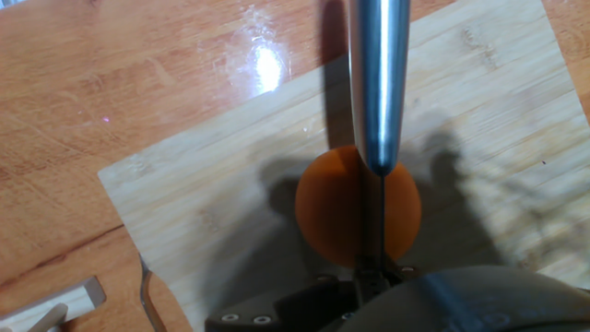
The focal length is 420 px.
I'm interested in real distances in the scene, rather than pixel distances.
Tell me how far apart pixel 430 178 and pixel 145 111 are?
0.212 meters

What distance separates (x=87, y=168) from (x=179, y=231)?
0.082m

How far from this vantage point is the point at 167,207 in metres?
0.292

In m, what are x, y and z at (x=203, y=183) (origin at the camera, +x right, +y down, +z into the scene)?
(-0.069, 0.011, 0.293)

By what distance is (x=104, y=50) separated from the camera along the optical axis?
296 millimetres

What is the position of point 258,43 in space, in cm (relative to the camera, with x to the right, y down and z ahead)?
(-3.1, -9.0, 30.3)

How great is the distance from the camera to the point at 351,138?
29.5 centimetres

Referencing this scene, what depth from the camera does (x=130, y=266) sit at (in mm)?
312

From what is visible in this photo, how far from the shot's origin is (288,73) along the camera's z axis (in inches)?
12.04

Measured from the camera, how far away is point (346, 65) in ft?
0.959

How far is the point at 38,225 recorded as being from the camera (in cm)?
30.5

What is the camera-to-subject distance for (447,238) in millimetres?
308

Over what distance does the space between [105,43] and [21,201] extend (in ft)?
0.424

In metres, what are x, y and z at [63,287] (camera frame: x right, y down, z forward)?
(-0.176, 0.089, 0.311)

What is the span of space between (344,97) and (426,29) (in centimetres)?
7.4

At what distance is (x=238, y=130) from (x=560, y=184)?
0.239 metres

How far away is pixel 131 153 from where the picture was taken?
0.998ft

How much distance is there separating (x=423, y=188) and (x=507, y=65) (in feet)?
0.343
